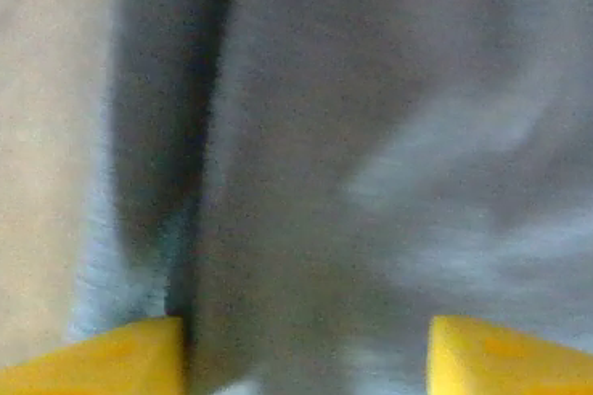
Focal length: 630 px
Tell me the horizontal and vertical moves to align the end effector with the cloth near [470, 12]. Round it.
Shift 2 centimetres right and 4 centimetres up.
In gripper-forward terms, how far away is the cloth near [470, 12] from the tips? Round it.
2 centimetres in the pointing direction.
